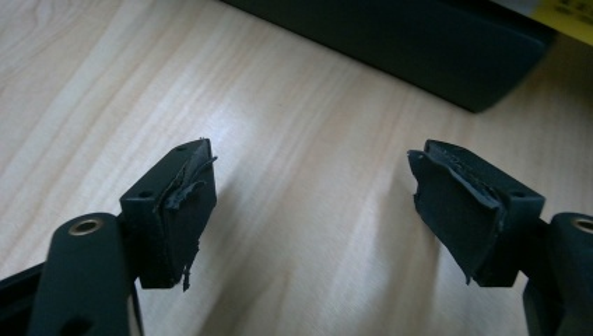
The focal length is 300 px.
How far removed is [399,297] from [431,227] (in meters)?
0.02

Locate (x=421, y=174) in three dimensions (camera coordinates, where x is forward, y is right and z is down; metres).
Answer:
(0.089, 0.037, 0.002)

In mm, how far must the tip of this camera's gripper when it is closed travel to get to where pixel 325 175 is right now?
9

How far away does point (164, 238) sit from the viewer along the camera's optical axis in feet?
0.21

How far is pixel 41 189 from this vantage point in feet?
0.34

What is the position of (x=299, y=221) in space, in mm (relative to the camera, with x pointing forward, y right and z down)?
(101, 1, 18)

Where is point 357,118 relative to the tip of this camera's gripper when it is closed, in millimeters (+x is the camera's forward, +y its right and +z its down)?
(11, 19, -15)

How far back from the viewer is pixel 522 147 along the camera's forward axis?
11.5 centimetres

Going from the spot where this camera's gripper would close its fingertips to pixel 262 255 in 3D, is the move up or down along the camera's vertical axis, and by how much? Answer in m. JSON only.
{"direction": "down", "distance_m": 0.032}

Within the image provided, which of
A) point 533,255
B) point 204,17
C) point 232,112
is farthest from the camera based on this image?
point 204,17

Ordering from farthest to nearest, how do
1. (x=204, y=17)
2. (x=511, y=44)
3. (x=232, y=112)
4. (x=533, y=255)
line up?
(x=204, y=17), (x=232, y=112), (x=511, y=44), (x=533, y=255)

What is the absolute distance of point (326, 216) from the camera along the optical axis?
102 mm

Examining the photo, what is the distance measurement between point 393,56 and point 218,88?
7.1cm

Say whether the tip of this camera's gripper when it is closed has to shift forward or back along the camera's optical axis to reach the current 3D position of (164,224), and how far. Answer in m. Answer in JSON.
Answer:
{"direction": "back", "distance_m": 0.044}

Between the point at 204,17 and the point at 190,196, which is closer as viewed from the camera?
the point at 190,196

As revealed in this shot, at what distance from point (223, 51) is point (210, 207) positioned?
7.7 cm

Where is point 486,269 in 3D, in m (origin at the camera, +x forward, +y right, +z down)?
(0.068, 0.043, 0.023)

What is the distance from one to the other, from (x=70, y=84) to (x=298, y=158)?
3.93 inches

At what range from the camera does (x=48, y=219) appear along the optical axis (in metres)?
0.10

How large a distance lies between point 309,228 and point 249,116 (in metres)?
0.05

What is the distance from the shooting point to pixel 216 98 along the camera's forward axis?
0.12 m

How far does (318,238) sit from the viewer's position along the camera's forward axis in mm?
99

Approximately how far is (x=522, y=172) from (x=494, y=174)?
5.2 centimetres

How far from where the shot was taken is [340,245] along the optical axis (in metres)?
0.10

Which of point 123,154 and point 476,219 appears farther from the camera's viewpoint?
point 123,154

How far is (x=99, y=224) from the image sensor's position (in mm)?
62

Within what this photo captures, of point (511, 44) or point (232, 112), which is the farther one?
point (232, 112)
